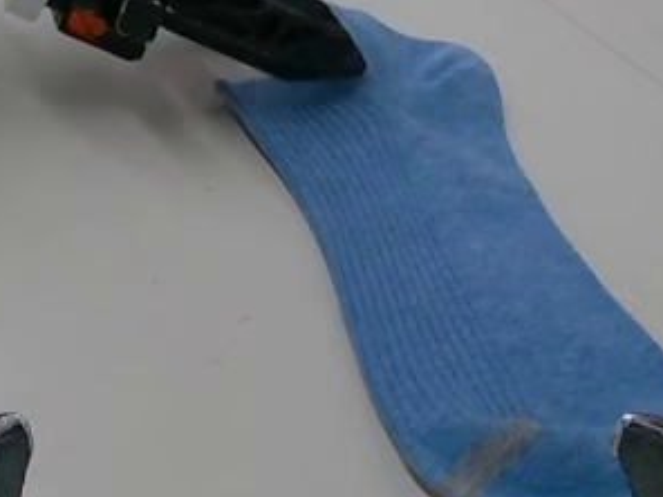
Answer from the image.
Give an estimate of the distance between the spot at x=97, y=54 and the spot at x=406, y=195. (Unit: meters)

0.126

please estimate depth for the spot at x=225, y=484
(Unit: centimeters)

20.5

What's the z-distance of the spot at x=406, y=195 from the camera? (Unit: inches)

11.1

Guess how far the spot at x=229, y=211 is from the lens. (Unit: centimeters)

27.2

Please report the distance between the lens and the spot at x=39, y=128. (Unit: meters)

0.288

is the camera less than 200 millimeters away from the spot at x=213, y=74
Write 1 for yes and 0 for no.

0

